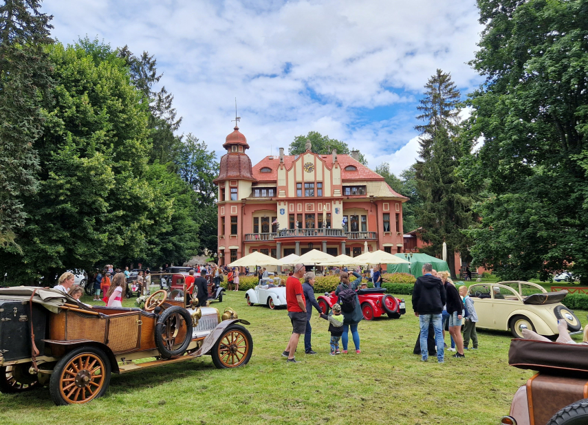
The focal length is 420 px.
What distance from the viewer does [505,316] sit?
432 inches

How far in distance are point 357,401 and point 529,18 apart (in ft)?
64.7

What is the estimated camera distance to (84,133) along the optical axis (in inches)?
835

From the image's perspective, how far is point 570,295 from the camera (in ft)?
53.6

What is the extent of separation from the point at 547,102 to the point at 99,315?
1909cm

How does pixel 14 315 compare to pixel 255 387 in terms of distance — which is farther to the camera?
pixel 255 387

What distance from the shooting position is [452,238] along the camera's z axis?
37.8 meters

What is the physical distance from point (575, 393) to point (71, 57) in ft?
81.3

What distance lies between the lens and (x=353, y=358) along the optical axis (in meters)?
8.53

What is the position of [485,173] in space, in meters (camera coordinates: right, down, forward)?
(9.51, -1.93, 21.11)

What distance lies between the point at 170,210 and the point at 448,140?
2631 centimetres

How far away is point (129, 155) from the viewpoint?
2394cm

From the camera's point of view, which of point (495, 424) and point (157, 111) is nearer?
point (495, 424)

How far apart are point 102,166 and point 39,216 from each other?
3.59m

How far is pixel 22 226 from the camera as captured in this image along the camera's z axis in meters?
18.1

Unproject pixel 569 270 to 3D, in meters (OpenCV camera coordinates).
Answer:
(11.65, 2.46, 17.97)

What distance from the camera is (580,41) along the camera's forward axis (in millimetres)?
16875

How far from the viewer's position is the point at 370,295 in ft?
47.0

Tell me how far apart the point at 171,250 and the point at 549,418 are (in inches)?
1485

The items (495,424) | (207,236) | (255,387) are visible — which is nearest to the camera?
(495,424)

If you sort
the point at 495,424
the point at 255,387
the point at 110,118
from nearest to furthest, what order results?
1. the point at 495,424
2. the point at 255,387
3. the point at 110,118

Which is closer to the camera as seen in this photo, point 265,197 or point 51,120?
point 51,120

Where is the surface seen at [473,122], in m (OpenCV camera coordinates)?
(9.69, -4.88, 22.91)
